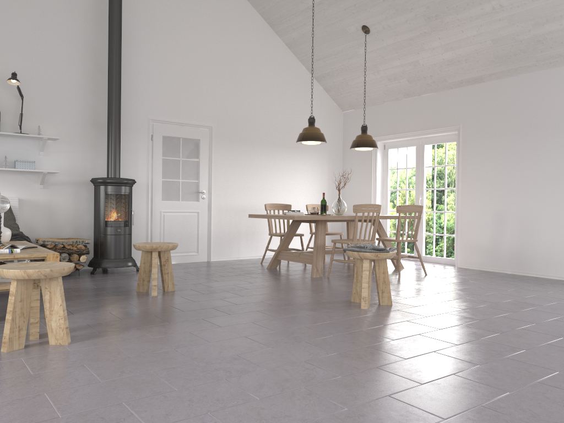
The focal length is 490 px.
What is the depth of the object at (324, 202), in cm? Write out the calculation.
Edges: (324, 192), (323, 214)
True size: about 29.9 cm
Size in pixels = sqrt((324 - 323)^2 + (214 - 192)^2) = 22 px
Depth = focal length * true size / size in pixels = 490 * 29.9 / 22 = 666.0 cm
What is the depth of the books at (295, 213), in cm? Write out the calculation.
Edges: (284, 213), (304, 213)
True size: about 25.9 cm
Size in pixels = 304 - 284 = 20 px
Depth = focal length * true size / size in pixels = 490 * 25.9 / 20 = 634.5 cm
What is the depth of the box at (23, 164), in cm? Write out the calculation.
Edges: (14, 164), (35, 165)
True size: about 24.9 cm
Size in pixels = sqrt((35 - 14)^2 + (165 - 164)^2) = 21 px
Depth = focal length * true size / size in pixels = 490 * 24.9 / 21 = 581.0 cm
